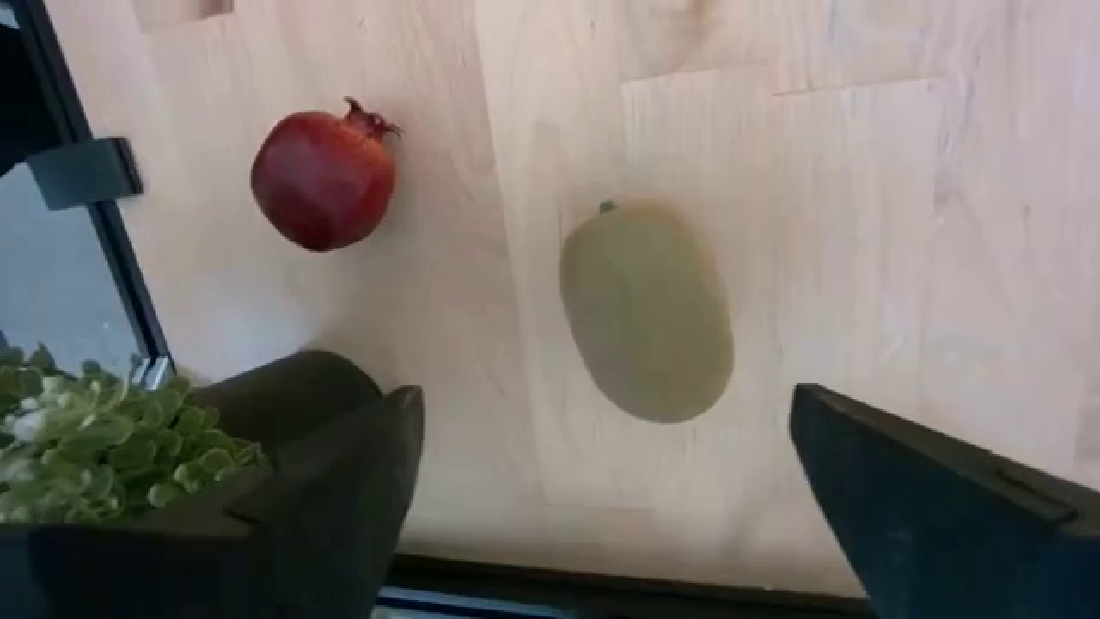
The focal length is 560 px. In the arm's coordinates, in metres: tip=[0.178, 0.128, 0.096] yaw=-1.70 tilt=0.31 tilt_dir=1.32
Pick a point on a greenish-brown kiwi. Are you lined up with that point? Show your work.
Greenish-brown kiwi: pixel (648, 310)
Where the gripper would land: (649, 317)
Gap right in the image ≈ -0.001 m
Gap up in the image ≈ 0.002 m
Image right, in the arm's axes = (cos(yaw), sin(yaw)) = (cos(-1.70), sin(-1.70)) = (-0.129, -0.992)
Image up, in the arm's axes = (-sin(yaw), cos(yaw)) = (0.992, -0.129)
Move = gap right · image right + gap up · image up = -0.001 · (-0.129, -0.992) + 0.002 · (0.992, -0.129) = (0.002, 0.001) m
Goal = tip + move = (0.178, 0.128) + (0.002, 0.001) = (0.180, 0.129) m
Length of the move = √(0.002² + 0.001²) = 0.002 m
Lined up (within 0.02 m)? 0.002 < 0.02, so yes
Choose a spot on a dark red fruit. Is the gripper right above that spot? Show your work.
Dark red fruit: pixel (323, 177)
Where the gripper would land: (649, 317)
Gap right in the image ≈ -0.107 m
Gap up in the image ≈ 0.035 m
Image right, in the arm's axes = (cos(yaw), sin(yaw)) = (cos(-1.70), sin(-1.70)) = (-0.129, -0.992)
Image up, in the arm's axes = (-sin(yaw), cos(yaw)) = (0.992, -0.129)
Move = gap right · image right + gap up · image up = -0.107 · (-0.129, -0.992) + 0.035 · (0.992, -0.129) = (0.049, 0.102) m
Goal = tip + move = (0.178, 0.128) + (0.049, 0.102) = (0.227, 0.230) m
Length of the move = √(0.049² + 0.102²) = 0.113 m
Lined up (within 0.02 m)? 0.113 ≥ 0.02, so no
